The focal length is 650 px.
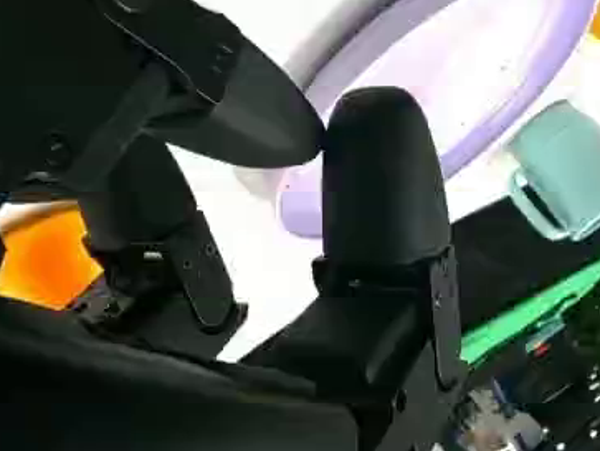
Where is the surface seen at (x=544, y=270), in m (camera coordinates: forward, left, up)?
(0.965, -0.377, -0.069)

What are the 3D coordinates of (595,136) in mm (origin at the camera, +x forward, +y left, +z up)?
(491, -233, 71)

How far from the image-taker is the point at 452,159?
1.332 feet

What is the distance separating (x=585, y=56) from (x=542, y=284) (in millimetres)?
572

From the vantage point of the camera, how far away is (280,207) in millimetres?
307

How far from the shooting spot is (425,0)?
24.3cm

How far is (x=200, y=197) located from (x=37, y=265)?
83 mm

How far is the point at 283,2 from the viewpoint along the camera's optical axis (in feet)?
0.748

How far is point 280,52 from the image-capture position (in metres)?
0.250

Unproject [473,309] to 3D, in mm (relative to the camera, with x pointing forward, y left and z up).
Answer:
(917, -252, -122)

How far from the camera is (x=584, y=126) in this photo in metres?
0.495

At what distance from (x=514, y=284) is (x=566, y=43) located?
652mm

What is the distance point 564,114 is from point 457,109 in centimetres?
16.7

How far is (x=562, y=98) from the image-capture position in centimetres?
50.3

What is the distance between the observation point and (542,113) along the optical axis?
1.647 ft

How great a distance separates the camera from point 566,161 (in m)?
0.489
